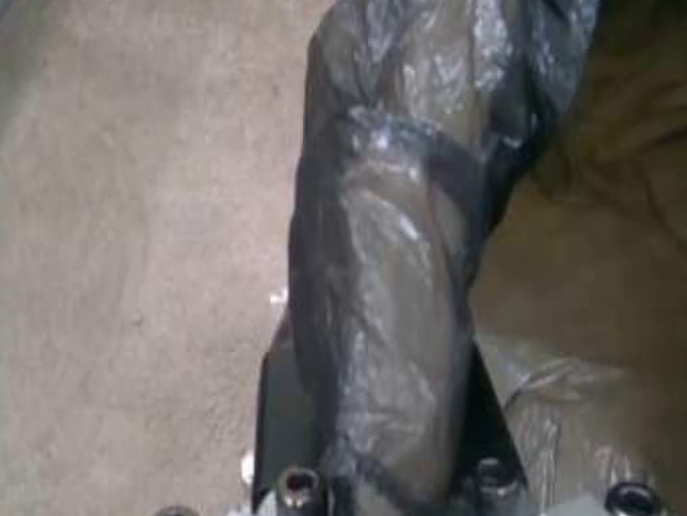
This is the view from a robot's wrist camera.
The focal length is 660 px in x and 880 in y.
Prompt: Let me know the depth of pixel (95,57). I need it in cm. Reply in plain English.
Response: Pixel (95,57) sits 77.9 centimeters from the camera.

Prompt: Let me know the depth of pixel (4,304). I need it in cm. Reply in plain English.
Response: Pixel (4,304) sits 58.8 centimeters from the camera.

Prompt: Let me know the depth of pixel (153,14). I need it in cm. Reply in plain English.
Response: Pixel (153,14) sits 83.1 centimeters from the camera.

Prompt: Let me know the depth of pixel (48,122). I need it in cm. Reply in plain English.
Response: Pixel (48,122) sits 71.4 centimeters from the camera.

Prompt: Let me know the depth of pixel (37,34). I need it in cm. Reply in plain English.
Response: Pixel (37,34) sits 78.6 centimeters from the camera.

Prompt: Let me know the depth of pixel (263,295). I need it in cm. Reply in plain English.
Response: Pixel (263,295) sits 64.1 centimeters from the camera.

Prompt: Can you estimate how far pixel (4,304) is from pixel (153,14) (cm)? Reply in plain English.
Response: Measured point to point, pixel (153,14) and pixel (4,304) are 36.3 centimeters apart.

